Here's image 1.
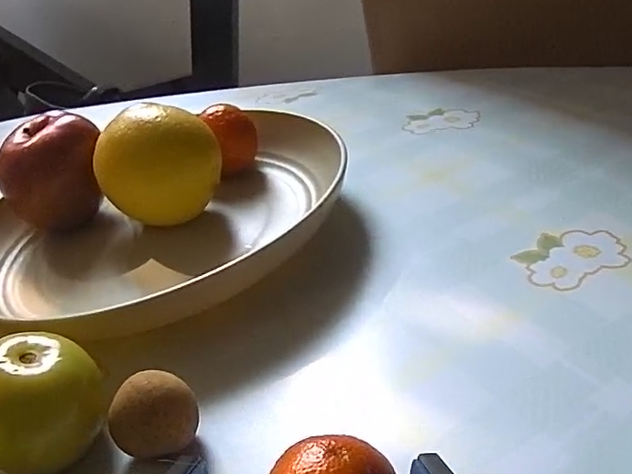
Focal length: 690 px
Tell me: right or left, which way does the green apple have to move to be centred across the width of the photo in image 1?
right
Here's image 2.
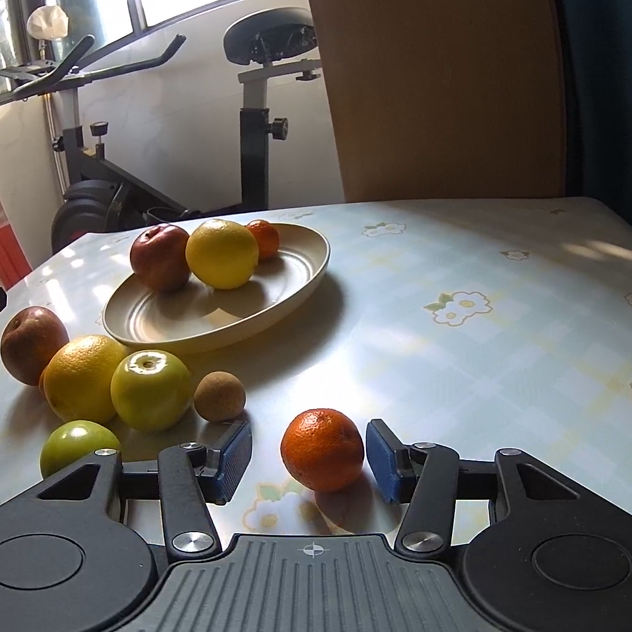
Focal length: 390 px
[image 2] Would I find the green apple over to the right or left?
left
